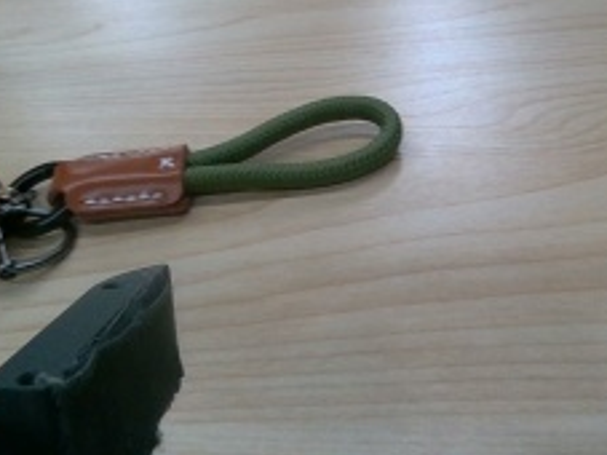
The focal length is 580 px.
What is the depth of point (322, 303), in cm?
14.3
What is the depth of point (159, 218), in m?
0.17
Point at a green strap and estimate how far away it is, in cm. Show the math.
Position in the image: (217, 175)
Endpoints: (185, 178), (400, 124)
Size in pixels = √((400 - 185)² + (178 - 124)²) = 222 px
Physical size ≈ 6.4 cm
Distance from the camera = focal length × physical size / size in pixels = 580 × 6.4 / 222 = 16.7 cm
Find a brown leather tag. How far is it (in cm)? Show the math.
Position in the image: (118, 186)
Endpoints: (49, 192), (179, 179)
Size in pixels = √((179 - 49)² + (192 - 179)²) = 131 px
Physical size ≈ 3.7 cm
Distance from the camera = focal length × physical size / size in pixels = 580 × 3.7 / 131 = 16.4 cm
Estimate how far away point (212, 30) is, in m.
0.24
